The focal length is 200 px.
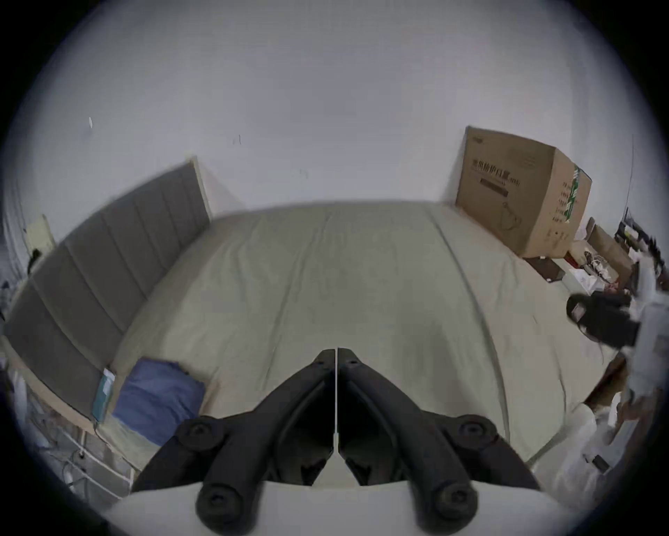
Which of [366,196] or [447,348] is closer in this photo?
[447,348]

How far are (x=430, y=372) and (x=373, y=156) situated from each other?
0.96 m

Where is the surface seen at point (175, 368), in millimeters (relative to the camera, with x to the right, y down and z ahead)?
(-352, 219, 307)

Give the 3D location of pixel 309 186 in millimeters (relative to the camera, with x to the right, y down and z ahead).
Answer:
(-130, -431, 975)

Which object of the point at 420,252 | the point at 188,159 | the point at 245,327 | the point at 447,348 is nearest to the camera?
the point at 447,348

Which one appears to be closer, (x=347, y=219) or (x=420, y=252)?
(x=420, y=252)

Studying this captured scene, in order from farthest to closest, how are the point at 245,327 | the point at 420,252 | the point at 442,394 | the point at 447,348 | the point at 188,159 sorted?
the point at 188,159 > the point at 420,252 > the point at 245,327 > the point at 447,348 > the point at 442,394

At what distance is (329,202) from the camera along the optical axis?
1.02 metres

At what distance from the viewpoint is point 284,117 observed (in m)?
0.74

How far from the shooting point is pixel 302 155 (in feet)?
2.87

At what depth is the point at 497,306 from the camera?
0.42 metres

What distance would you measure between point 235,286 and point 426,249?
24.49 inches

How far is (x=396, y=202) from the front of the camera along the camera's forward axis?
3.343ft

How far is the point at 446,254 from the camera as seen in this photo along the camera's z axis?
0.61 meters

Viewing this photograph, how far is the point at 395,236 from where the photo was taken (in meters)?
0.71

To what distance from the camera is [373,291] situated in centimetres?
49.0

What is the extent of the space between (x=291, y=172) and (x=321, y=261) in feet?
1.96

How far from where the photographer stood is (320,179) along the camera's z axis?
3.134ft

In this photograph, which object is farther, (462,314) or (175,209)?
(175,209)

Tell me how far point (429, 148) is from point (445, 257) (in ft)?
2.23

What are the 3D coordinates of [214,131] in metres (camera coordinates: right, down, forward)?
(-0.617, -0.702, 0.731)

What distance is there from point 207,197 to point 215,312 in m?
0.83

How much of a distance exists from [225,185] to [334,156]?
0.60m
